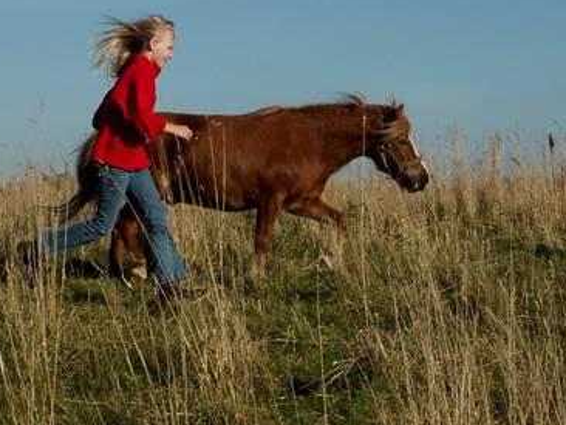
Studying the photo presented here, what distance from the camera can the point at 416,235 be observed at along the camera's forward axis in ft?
25.7

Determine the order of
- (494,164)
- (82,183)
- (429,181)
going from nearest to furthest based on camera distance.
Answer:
(82,183) → (429,181) → (494,164)

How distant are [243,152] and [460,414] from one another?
5.35m

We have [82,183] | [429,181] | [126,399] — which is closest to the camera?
[126,399]

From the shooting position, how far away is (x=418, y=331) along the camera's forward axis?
4.96 metres

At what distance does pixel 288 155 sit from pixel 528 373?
452 centimetres

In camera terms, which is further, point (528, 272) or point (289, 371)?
point (528, 272)

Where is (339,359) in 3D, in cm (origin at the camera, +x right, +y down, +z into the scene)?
(30, 79, 588)

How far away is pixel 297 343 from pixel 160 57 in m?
2.16

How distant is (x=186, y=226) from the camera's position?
31.7 ft

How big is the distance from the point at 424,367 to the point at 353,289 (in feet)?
7.60

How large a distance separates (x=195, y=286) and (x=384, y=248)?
190 centimetres

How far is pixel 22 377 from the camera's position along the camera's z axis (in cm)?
538

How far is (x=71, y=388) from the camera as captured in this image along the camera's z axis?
5454 millimetres

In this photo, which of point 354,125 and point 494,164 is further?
point 494,164

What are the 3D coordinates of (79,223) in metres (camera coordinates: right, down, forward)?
(-1.36, 0.07, 7.19)

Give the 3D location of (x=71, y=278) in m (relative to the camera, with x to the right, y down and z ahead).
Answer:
(-1.62, 0.51, 8.28)

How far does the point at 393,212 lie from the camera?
994 centimetres

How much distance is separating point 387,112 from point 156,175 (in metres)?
2.19

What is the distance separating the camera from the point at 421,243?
723 centimetres

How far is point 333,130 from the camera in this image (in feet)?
31.0

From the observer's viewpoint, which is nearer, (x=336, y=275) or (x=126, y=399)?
(x=126, y=399)

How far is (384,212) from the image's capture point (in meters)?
10.2
